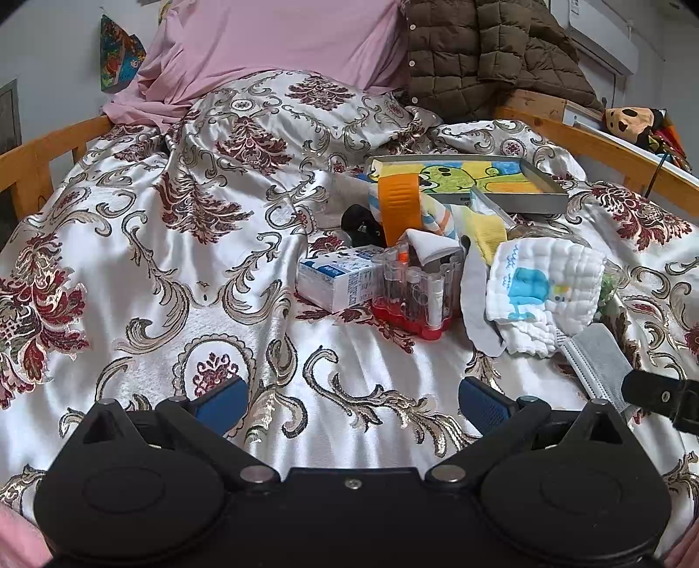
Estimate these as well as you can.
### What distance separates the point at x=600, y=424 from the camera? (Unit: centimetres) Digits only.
7.2

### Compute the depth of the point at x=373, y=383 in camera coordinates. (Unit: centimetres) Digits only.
23.2

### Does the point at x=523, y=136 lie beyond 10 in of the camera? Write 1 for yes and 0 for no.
1

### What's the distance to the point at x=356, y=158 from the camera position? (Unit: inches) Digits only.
27.9

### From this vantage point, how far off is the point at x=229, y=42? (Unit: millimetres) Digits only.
766

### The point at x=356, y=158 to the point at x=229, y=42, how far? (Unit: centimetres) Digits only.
66.9

